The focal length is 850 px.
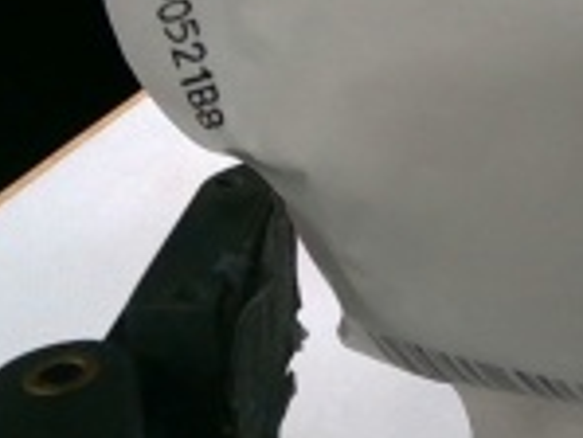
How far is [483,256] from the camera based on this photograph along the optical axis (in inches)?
3.15

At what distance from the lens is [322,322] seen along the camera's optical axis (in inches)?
10.61

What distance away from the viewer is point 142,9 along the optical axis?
102mm

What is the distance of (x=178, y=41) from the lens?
10.0 cm

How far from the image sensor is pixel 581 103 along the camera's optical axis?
0.227ft

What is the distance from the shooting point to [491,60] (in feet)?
0.24

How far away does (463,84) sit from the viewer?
0.249 feet

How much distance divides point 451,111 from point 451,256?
0.57 inches

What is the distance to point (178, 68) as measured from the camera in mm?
101

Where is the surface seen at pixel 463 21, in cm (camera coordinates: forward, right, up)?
(7.4, 1.5, 1.8)

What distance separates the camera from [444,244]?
0.272 feet

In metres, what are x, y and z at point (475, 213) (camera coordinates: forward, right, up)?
(0.079, 0.017, 0.001)

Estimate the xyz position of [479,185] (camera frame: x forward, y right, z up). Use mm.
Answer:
(78, 18, 3)
